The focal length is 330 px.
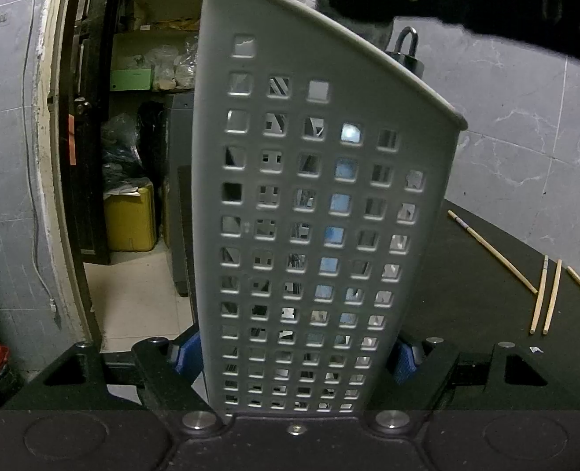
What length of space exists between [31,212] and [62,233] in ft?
0.40

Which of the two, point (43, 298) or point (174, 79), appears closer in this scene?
point (43, 298)

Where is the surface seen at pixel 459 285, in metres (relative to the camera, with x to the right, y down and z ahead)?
(0.167, 0.049, 0.290)

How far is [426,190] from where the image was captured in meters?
0.08

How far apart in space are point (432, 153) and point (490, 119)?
54.7cm

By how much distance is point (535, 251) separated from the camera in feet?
1.32

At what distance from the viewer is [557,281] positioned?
0.999 feet

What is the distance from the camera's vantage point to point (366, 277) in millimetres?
93

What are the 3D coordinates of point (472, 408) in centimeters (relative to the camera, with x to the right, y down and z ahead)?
(4.0, 3.8, 5.7)

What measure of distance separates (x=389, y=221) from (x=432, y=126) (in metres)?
0.03

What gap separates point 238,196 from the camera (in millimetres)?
82

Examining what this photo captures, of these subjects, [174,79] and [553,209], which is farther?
[174,79]

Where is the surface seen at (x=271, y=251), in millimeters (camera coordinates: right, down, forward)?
(-5, 4, 89)

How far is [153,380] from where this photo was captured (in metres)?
0.07

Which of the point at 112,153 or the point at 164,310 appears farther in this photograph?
the point at 112,153

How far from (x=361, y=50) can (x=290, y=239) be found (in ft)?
0.17

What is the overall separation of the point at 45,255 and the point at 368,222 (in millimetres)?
994

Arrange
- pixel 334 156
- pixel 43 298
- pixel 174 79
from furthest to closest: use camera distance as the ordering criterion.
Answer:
pixel 174 79 > pixel 43 298 > pixel 334 156

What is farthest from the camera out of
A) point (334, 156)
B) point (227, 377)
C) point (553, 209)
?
point (553, 209)

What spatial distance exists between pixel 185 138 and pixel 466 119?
0.95m

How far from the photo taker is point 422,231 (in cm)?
8.6

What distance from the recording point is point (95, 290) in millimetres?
1353

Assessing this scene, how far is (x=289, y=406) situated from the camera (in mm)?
114
